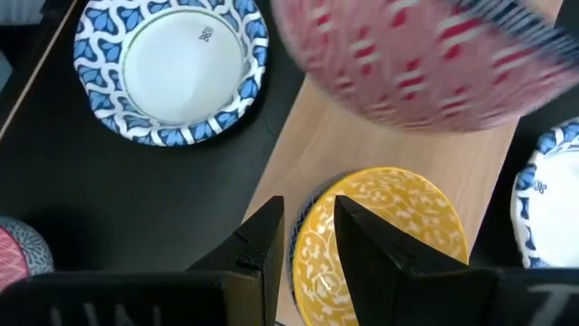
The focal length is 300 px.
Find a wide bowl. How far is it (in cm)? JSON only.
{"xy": [435, 64], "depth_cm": 8.5}
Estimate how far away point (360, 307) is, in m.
0.081
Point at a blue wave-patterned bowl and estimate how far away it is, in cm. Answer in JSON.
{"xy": [544, 198], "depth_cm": 30.4}
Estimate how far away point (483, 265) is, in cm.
29.7
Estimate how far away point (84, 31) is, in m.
0.277
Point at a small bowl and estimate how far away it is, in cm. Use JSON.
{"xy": [172, 53], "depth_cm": 31.7}
